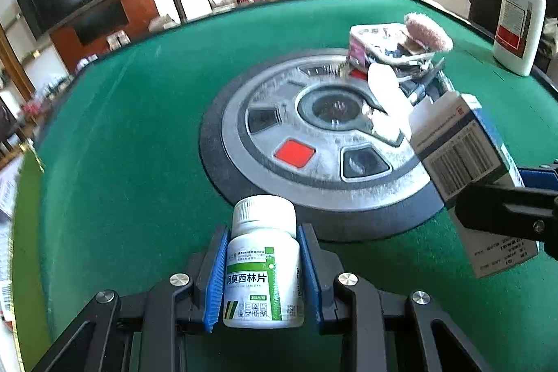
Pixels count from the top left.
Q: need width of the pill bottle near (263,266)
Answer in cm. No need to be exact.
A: 3 centimeters
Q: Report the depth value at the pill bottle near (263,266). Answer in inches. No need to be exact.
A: 3 inches
